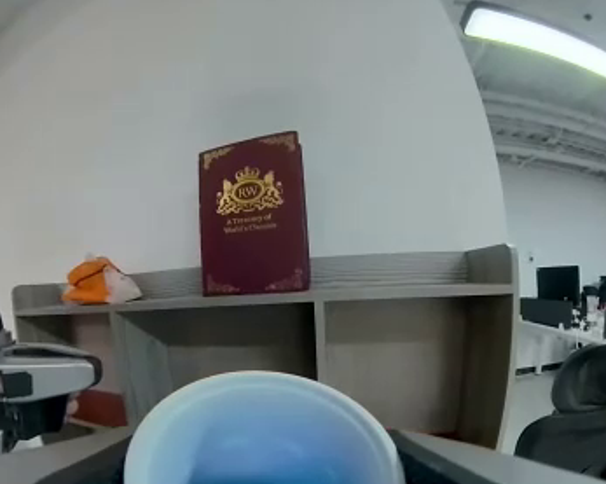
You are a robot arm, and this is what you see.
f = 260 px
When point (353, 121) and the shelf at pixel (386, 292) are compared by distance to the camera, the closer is the shelf at pixel (386, 292).
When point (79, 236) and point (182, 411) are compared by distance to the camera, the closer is point (182, 411).
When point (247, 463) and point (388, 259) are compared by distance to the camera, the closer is point (247, 463).
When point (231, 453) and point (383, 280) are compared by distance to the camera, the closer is point (231, 453).
